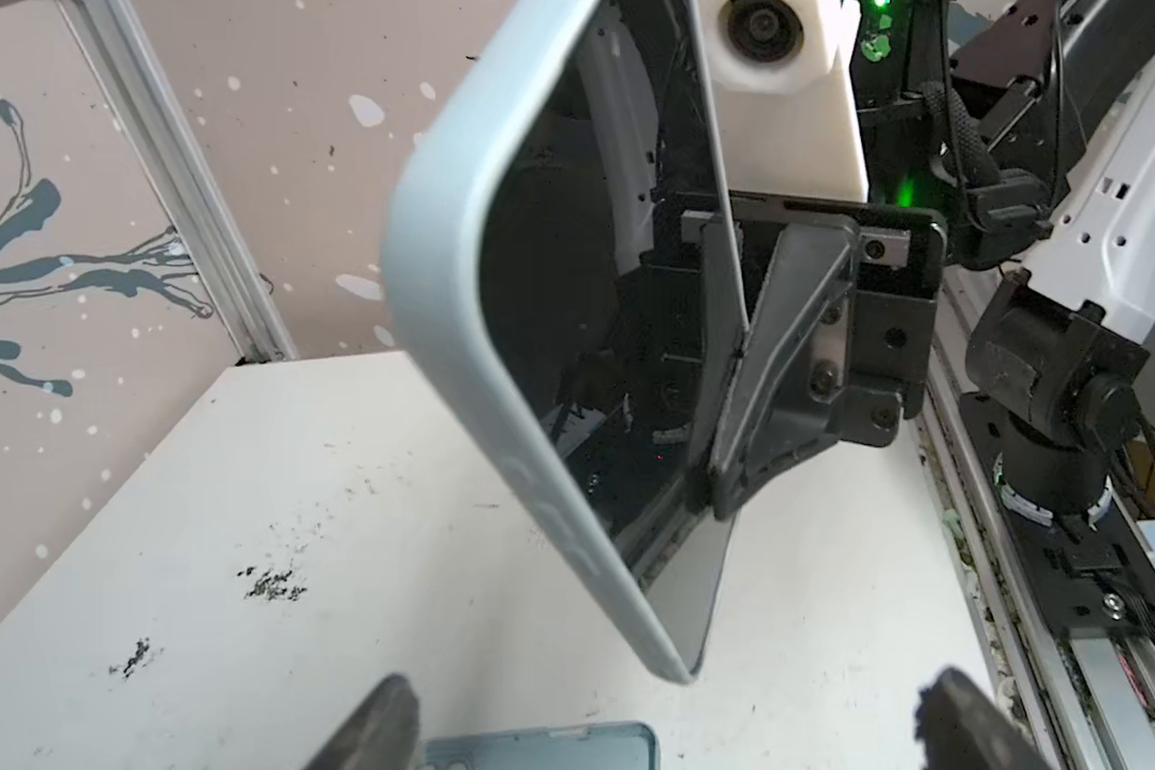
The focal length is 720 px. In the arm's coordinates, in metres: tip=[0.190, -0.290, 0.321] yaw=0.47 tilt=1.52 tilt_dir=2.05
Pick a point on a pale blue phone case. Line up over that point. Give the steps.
Pale blue phone case: at (444, 284)
Where the gripper would land: below the picture
Error right in the picture ~ -0.009 m
Error up in the picture ~ 0.000 m
Picture right, in the arm's axes = (cos(yaw), sin(yaw)) = (cos(0.47), sin(0.47)) = (0.892, 0.453)
Picture up, in the arm's axes = (-sin(yaw), cos(yaw)) = (-0.453, 0.892)
Move = error right * picture right + error up * picture up = -0.009 * (0.892, 0.453) + 0.000 * (-0.453, 0.892) = (-0.008, -0.004) m
Goal = tip + move = (0.190, -0.290) + (-0.008, -0.004) = (0.182, -0.294) m
Distance to move = sqrt((-0.008)**2 + (-0.004)**2) = 0.009 m
Already lined up (within 0.02 m)? 0.009 < 0.02, so yes
